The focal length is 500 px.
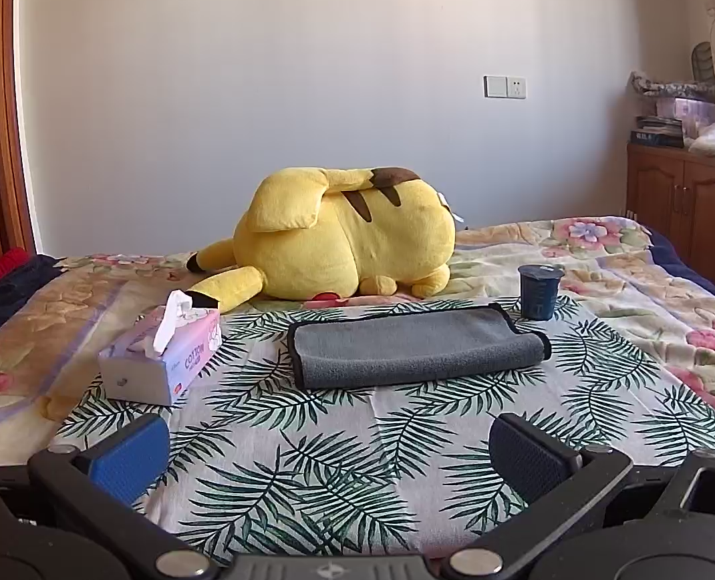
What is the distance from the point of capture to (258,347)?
0.60m

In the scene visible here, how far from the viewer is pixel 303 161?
1.74 m

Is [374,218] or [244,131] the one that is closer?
[374,218]

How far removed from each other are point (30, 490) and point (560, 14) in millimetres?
2101

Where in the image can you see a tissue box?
(167, 360)

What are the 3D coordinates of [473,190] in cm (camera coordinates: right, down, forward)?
(43.9, -37.6, 182.3)

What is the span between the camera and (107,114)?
160.2 cm

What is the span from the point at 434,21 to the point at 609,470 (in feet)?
6.07

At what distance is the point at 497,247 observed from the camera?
1067mm

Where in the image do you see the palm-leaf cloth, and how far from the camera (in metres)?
(328,454), 0.400 metres

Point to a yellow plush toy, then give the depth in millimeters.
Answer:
(342, 240), 805 millimeters

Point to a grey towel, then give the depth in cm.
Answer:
(414,347), 56.9 cm

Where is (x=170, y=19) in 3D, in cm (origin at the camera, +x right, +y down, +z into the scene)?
(-66.2, -98.9, 151.6)

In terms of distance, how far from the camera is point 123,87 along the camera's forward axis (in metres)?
1.58

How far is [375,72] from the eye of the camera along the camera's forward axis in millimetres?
1656

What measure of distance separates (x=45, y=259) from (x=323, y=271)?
0.62 meters

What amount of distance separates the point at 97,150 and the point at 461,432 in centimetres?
174.4

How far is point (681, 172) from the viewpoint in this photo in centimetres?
147.8

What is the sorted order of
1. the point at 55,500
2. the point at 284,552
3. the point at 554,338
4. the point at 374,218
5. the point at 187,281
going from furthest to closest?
the point at 187,281 → the point at 374,218 → the point at 554,338 → the point at 284,552 → the point at 55,500

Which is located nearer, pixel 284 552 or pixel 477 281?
pixel 284 552

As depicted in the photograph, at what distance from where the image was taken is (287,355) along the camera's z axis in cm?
58.3

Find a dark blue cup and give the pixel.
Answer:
(539, 291)
